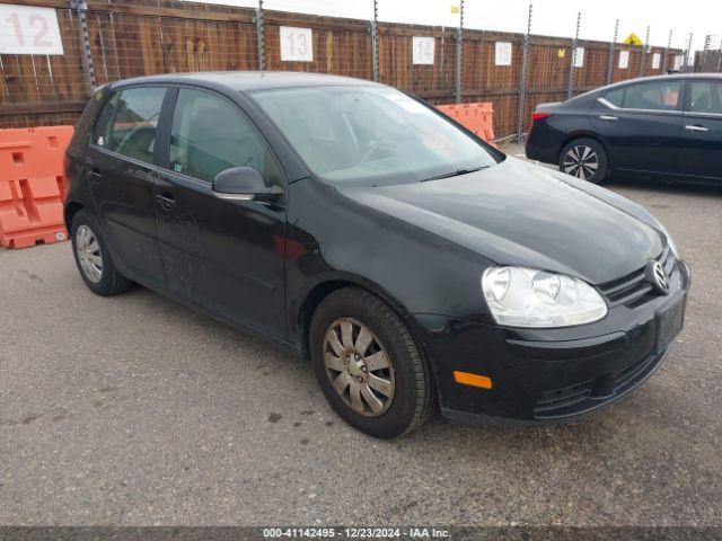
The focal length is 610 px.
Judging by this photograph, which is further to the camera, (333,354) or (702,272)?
(702,272)

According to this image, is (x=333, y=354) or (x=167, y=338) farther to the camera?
(x=167, y=338)

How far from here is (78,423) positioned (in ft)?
9.71

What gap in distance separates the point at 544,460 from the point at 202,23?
826cm

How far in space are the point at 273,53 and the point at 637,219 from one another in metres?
7.90

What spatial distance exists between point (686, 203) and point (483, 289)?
6334 mm

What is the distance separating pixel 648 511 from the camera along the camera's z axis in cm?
229

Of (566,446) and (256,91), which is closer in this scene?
(566,446)

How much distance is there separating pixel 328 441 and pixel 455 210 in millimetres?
1194

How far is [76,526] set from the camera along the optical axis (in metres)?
2.28

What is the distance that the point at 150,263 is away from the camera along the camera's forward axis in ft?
12.7

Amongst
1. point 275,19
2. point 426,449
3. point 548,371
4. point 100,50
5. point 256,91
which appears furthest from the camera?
point 275,19

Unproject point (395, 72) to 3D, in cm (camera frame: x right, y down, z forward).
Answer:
(66, -378, 1165)

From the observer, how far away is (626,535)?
2178mm

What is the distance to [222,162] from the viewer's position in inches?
128

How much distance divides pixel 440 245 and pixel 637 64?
21.0 m

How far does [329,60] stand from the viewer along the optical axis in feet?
34.6

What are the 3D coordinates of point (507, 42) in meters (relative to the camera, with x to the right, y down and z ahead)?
(3.34, -5.22, 13.95)

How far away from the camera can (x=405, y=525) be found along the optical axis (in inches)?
88.7

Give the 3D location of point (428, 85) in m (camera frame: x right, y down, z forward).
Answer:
(1.36, -3.75, 12.34)

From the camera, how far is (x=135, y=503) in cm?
239

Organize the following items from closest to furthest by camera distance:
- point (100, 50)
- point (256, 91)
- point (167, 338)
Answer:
point (256, 91) < point (167, 338) < point (100, 50)

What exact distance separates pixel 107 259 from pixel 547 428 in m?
3.25
